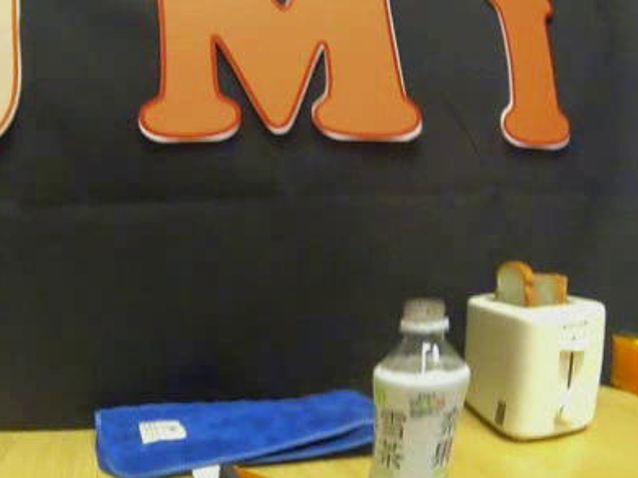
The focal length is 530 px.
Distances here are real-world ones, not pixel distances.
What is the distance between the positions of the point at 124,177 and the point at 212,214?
11.5cm

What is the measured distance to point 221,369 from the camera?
623 mm

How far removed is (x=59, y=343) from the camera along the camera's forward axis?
561mm

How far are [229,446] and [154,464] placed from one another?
0.084 m

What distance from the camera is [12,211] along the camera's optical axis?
1.743ft

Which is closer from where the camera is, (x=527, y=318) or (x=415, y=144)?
(x=527, y=318)

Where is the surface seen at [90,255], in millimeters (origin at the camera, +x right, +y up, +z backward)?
(-265, -21, -566)

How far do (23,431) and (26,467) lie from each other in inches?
4.71

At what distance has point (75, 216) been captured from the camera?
0.557m

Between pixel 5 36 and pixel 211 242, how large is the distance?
39.1 cm

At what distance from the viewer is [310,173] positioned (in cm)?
63.3

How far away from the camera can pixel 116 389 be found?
23.11 inches

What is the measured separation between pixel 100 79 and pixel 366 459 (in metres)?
0.583

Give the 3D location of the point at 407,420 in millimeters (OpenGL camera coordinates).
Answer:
(59, -113, -286)

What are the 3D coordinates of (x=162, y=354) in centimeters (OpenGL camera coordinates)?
(-18.5, -16.1, -60.0)

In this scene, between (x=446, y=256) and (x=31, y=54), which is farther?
(x=446, y=256)

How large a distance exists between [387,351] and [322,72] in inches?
15.92

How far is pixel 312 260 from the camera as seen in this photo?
643 mm

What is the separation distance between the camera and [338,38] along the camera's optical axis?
2.050ft

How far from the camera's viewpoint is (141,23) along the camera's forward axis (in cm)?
56.7
